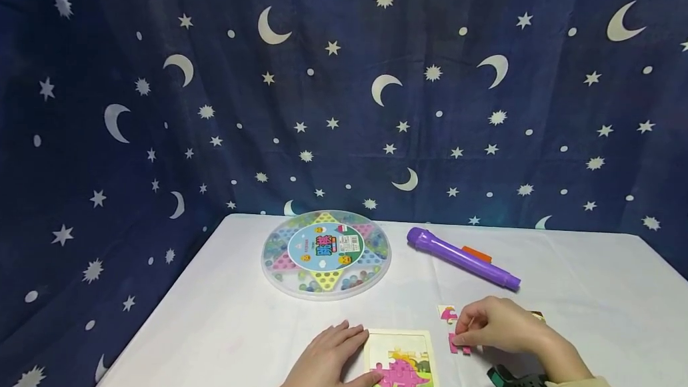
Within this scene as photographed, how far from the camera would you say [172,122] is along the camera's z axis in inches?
24.64

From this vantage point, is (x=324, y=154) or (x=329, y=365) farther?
(x=324, y=154)

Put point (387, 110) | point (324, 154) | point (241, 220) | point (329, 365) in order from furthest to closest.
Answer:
point (241, 220), point (324, 154), point (387, 110), point (329, 365)

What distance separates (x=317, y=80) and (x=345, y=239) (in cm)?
38.5

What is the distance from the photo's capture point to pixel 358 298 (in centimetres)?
59.2

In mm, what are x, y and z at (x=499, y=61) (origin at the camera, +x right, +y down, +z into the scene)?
(296, -277, 590)

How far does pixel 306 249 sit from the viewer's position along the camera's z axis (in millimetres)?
686

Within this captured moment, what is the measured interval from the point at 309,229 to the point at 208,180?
0.948 ft

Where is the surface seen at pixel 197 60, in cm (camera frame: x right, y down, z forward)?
(-29.8, -30.1, 62.5)

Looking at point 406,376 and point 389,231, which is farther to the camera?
point 389,231

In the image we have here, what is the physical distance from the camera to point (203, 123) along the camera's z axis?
27.70 inches

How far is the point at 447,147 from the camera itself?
69.1 centimetres

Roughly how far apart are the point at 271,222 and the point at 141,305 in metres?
0.332

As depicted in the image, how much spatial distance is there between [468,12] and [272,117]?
43.7 cm

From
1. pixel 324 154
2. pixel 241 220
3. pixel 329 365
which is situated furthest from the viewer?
pixel 241 220

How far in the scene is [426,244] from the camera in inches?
26.88

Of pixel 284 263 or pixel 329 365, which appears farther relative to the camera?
pixel 284 263

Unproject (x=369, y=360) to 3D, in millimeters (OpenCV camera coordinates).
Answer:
(39, 288, 489)

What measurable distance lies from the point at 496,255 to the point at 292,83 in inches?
22.96

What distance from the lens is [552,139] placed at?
658mm

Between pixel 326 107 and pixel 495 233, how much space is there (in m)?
0.506

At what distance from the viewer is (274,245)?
0.709 meters

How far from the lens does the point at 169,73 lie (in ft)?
1.961
